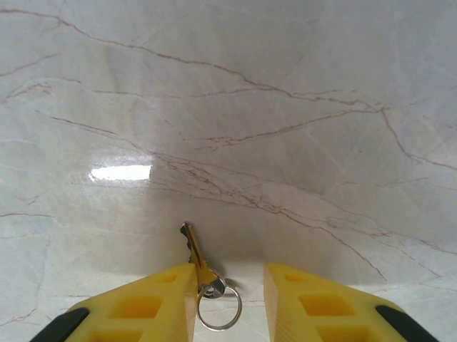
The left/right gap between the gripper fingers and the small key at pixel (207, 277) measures 7mm left.
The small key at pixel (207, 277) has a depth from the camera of 91mm.
